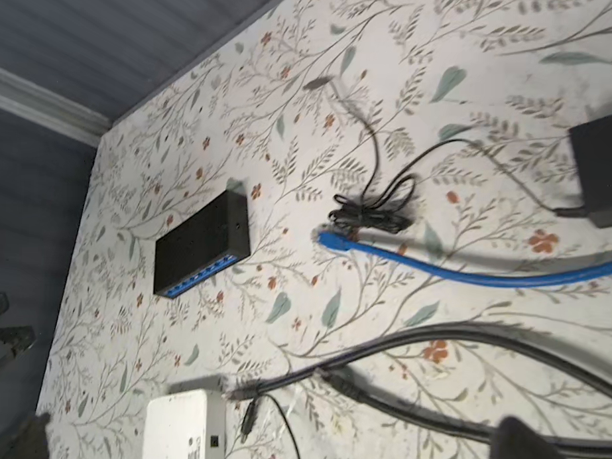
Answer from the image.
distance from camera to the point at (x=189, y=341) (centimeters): 48.7
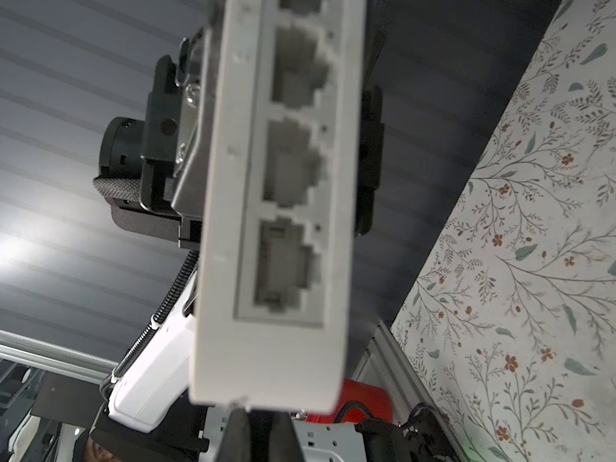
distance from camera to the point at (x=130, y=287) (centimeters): 64.8
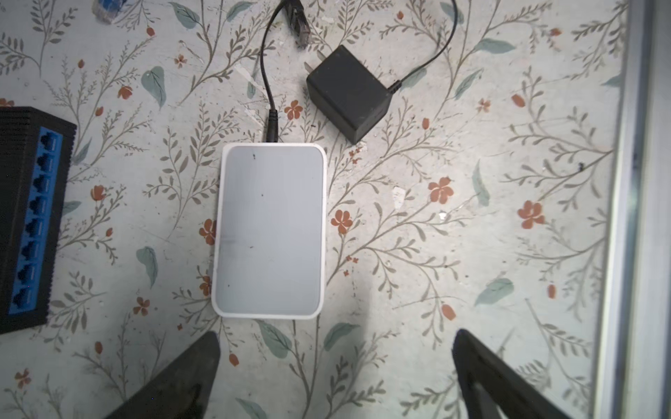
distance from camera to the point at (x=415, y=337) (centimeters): 15.8
